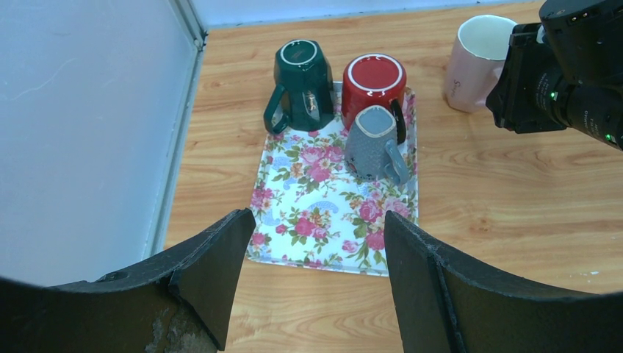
Question: Numbering them 1 and 2 from the right in this photo, which gets number 1, the pale pink mug at (483,36) or the red mug at (375,73)?
Answer: the pale pink mug

Question: Seen from the camera, which direction should I sweep my arm to get from the dark green mug at (301,95) over to the pale pink mug at (483,36): right or left?
Answer: right

